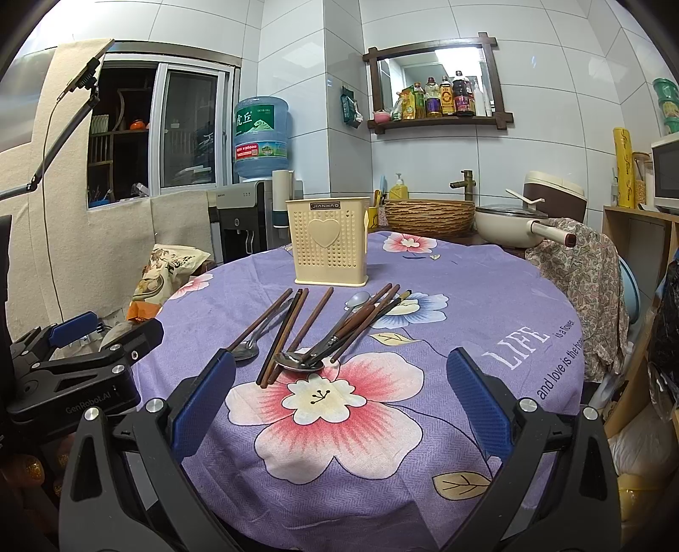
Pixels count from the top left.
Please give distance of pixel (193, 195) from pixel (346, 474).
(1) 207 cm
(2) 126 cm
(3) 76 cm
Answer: (2)
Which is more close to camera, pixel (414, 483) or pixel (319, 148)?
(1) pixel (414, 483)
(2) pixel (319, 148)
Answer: (1)
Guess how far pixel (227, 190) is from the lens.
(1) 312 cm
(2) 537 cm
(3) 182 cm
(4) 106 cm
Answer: (4)
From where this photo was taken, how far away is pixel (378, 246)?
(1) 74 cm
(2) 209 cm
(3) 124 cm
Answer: (1)
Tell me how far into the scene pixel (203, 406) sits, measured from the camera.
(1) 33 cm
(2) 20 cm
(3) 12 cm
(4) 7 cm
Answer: (4)
